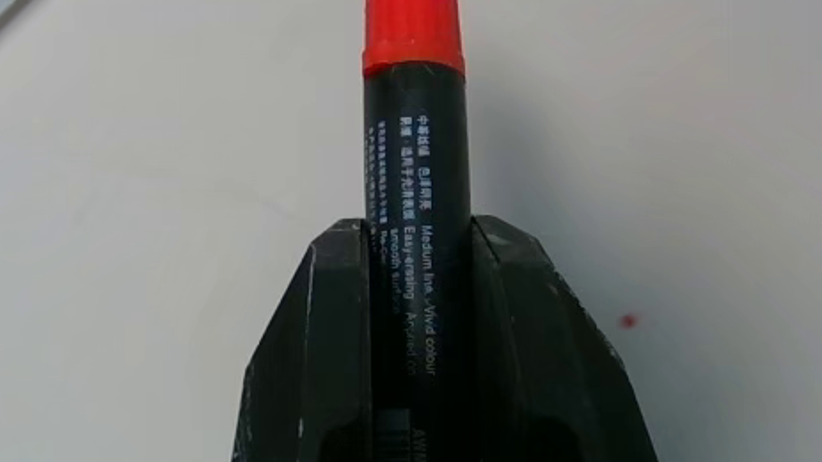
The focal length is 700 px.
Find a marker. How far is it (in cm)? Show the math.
Location: (418, 194)
Endpoints: (370, 229), (469, 226)
Size in pixels = √((469 − 370)² + (229 − 226)²) = 99 px
True size ≈ 1.6 cm
Depth = focal length × true size ÷ size in pixels = 700 × 1.6 ÷ 99 = 11.3 cm
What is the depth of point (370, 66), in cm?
11.8
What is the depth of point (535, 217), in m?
0.21
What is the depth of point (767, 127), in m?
0.21
